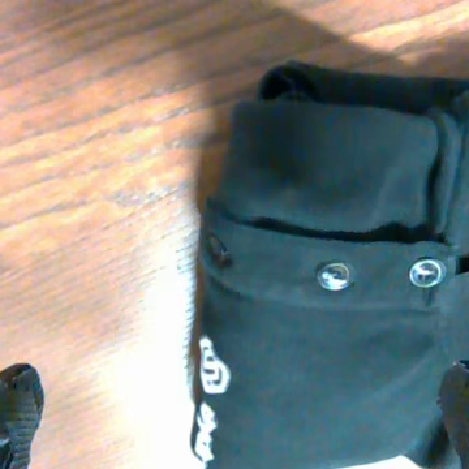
**Question:** Which way in the onboard image, up or down, gets the tool pointing at the fabric seen at x=394, y=171?
**Answer:** up

**Question:** How much more forward travel do the fingers need to be level with the fabric seen at x=394, y=171 in cm? A rough figure will do.
**Answer:** 8 centimeters

**Question:** Identify whether the fabric seen at x=394, y=171 is left or right of the gripper in the image.
**Answer:** right

